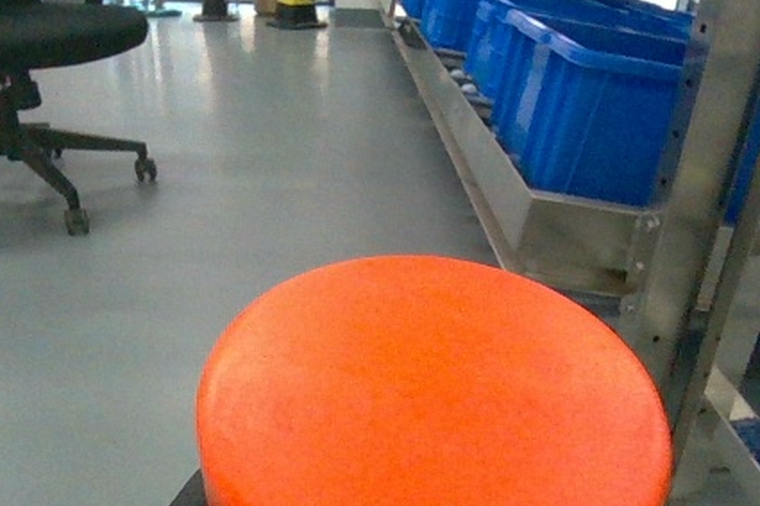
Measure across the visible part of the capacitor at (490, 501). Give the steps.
Real size ≈ 4.1 cm
Edge pixels: (206, 501), (664, 501)
Size in the image = 664 − 206 = 458 px
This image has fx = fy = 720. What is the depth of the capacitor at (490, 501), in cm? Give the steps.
Depth = focal length × real size ÷ size in the image = 720 × 4.1 ÷ 458 = 6.4 cm
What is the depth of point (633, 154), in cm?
79.4
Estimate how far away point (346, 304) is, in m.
0.072
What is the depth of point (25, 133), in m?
1.694
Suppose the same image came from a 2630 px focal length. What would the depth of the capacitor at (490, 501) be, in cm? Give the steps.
Depth = focal length × real size ÷ size in the image = 2630 × 4.1 ÷ 458 = 23.5 cm
